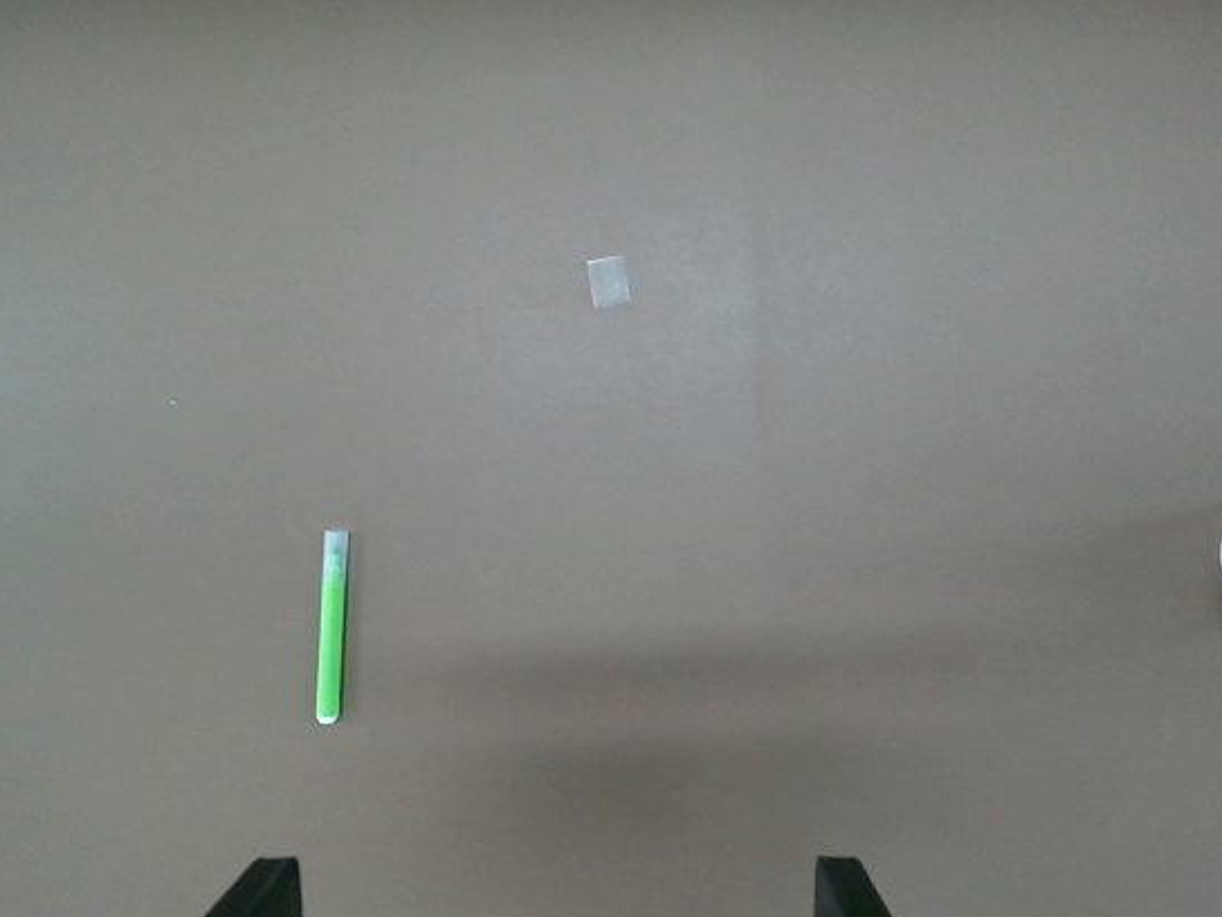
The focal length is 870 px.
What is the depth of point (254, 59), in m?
0.555
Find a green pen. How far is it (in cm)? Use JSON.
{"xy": [335, 538], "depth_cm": 58.3}
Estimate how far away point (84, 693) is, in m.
0.612
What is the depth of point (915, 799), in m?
0.572
